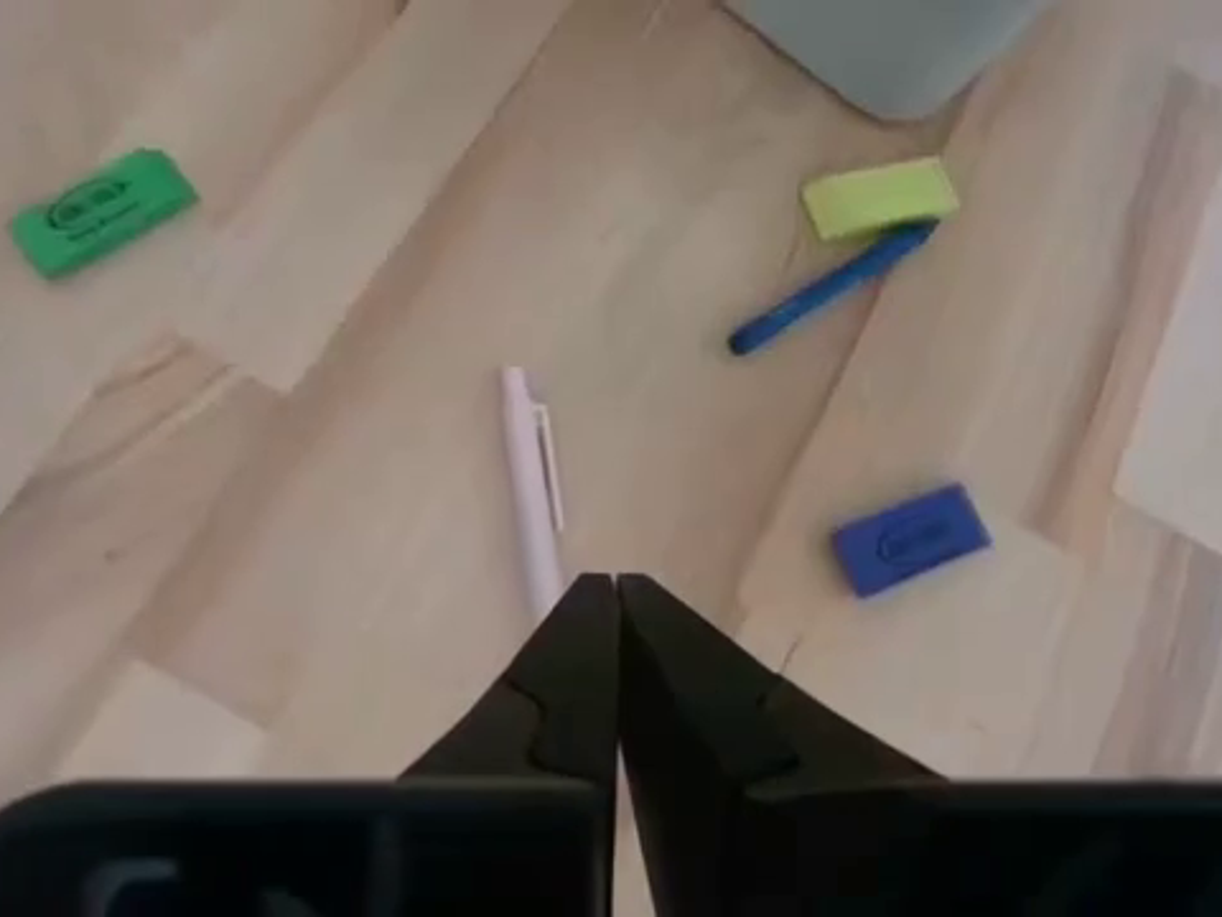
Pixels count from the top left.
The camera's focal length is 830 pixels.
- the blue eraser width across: 21 millimetres
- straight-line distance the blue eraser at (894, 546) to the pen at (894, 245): 100 millimetres
